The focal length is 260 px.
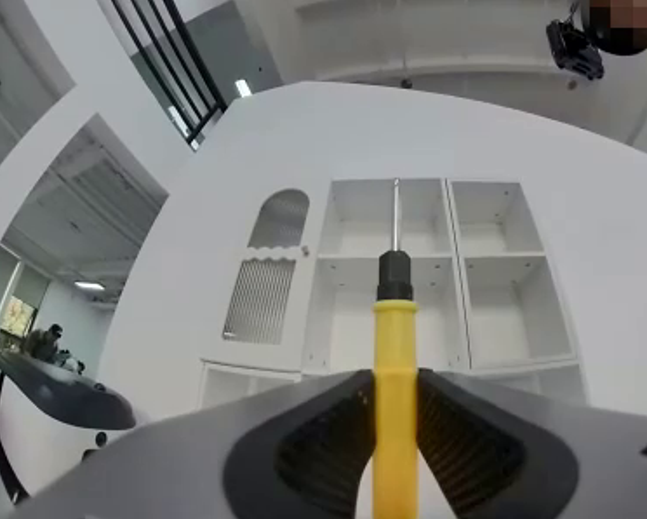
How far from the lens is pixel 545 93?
3.178 m

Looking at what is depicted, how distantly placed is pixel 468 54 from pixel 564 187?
428.0 cm

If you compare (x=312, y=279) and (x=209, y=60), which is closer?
(x=312, y=279)

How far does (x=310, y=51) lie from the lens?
13.121ft

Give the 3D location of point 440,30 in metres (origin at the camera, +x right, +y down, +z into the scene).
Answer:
(1.724, -3.817, 3.148)

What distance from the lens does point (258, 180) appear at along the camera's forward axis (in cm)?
154.5

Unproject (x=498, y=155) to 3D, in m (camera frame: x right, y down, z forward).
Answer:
(0.882, -0.543, 1.095)

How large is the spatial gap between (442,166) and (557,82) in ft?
15.623

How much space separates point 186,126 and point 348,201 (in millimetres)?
2062

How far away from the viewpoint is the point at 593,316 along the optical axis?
2.000ft

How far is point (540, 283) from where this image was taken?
0.611 meters

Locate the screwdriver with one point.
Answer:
(393, 377)

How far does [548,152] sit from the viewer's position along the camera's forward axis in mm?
1003

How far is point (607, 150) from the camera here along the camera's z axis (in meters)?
0.877

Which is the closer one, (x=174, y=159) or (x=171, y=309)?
(x=171, y=309)

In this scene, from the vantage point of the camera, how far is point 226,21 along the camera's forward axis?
3.134m

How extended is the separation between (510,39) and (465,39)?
0.816 meters

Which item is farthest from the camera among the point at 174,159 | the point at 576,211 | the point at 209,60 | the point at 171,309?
the point at 209,60
